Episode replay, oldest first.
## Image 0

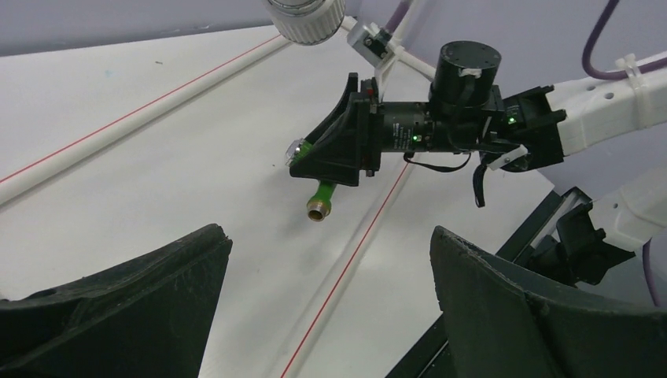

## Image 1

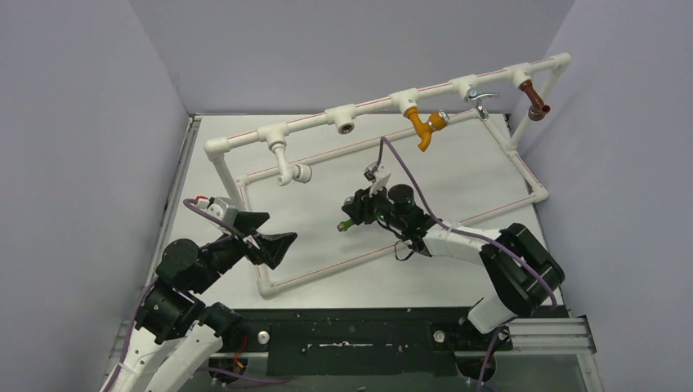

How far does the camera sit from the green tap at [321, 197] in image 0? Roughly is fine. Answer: approx. 38 cm
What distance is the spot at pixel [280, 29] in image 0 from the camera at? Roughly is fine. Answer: approx. 16 cm
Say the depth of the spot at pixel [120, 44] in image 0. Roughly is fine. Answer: approx. 61 cm
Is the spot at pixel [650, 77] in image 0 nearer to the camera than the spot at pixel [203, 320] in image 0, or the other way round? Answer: the spot at pixel [203, 320] in image 0
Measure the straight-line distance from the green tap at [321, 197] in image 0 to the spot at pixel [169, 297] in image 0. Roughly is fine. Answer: approx. 28 cm
